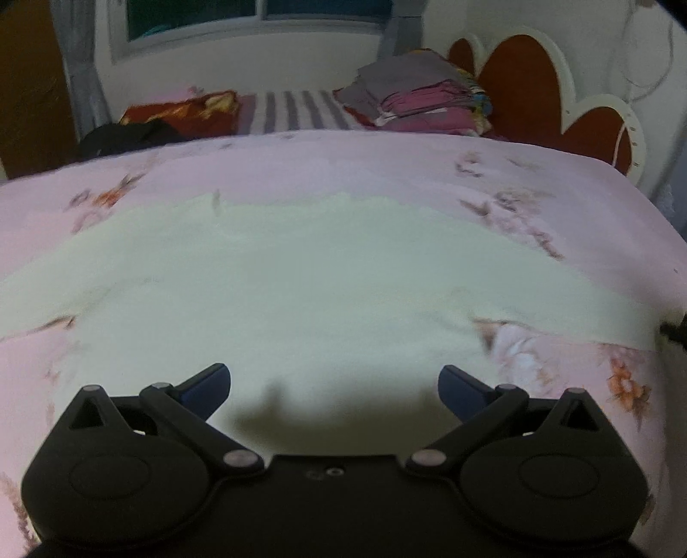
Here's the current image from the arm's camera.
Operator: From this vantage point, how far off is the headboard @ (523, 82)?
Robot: Approximately 101.1 centimetres
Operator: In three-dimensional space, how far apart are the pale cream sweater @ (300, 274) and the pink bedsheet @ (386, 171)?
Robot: Approximately 23.2 centimetres
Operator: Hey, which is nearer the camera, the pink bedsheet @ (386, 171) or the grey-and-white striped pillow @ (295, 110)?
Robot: The pink bedsheet
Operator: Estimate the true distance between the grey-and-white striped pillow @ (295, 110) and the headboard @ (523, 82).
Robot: Approximately 109.2 centimetres
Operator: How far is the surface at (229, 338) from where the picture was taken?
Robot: Approximately 24.3 centimetres
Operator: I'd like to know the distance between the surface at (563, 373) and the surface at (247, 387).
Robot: Approximately 28.0 centimetres
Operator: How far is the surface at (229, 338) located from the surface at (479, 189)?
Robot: Approximately 40.7 centimetres
